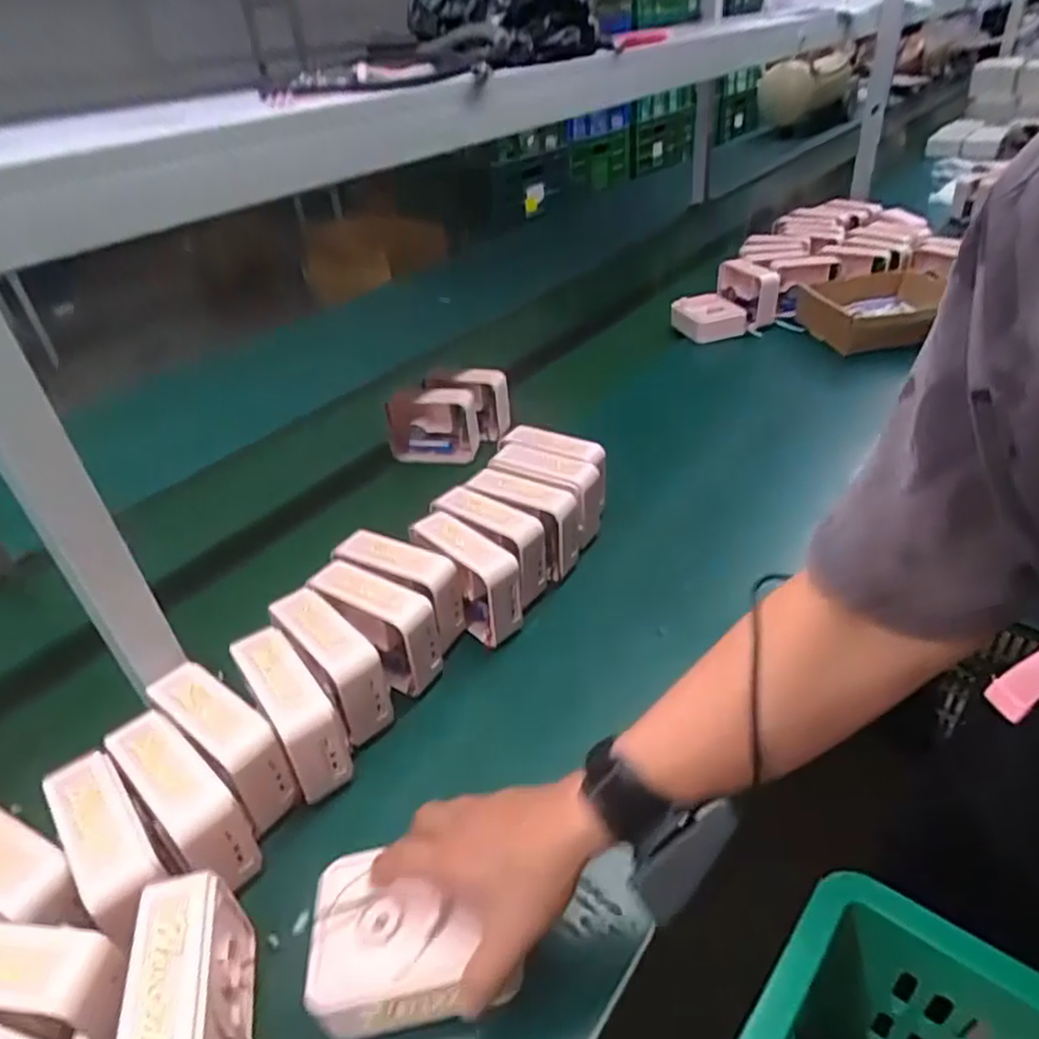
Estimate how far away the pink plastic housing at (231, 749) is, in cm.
55.0
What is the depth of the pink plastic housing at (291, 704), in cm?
57.5
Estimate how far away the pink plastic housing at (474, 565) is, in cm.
69.5
